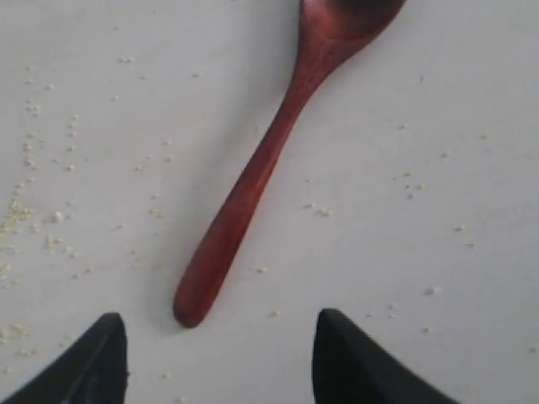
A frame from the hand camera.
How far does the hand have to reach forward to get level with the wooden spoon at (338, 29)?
11.9 centimetres

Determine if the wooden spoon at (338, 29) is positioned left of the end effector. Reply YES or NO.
NO

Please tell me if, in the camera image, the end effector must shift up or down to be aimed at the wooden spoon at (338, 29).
up

